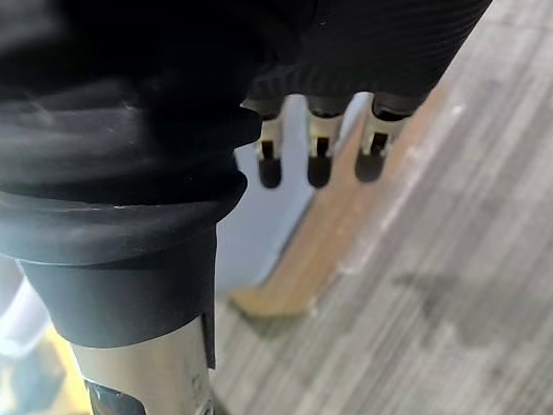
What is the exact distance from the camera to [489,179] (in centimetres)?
51.5

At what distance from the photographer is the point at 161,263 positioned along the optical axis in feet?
0.20

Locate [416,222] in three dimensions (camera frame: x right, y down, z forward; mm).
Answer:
(248, 27, 561)

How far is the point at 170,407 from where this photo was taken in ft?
0.25

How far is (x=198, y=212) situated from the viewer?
0.200 ft

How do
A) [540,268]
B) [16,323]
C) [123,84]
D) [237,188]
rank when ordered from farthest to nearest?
1. [540,268]
2. [16,323]
3. [237,188]
4. [123,84]

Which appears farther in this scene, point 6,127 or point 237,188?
point 237,188

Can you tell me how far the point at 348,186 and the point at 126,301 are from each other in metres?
0.56

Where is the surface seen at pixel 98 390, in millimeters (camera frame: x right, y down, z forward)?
(-41, 42, 71)

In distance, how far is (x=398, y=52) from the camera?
0.254 ft

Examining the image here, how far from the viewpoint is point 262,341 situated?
0.68m

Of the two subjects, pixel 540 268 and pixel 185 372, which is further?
pixel 540 268

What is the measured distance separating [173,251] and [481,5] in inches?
3.28

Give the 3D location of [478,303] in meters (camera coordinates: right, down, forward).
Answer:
(0.319, 0.152, 0.492)

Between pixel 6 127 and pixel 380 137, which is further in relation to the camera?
pixel 380 137

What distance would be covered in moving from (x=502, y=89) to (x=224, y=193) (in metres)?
0.63

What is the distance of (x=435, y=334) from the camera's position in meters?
0.51

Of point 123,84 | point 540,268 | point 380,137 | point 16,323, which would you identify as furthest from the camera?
point 540,268

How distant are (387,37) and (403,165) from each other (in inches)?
22.20

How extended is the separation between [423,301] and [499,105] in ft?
1.14

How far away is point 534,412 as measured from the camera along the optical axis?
0.43 metres

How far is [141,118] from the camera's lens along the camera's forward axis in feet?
0.16

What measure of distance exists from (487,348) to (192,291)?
0.57 metres
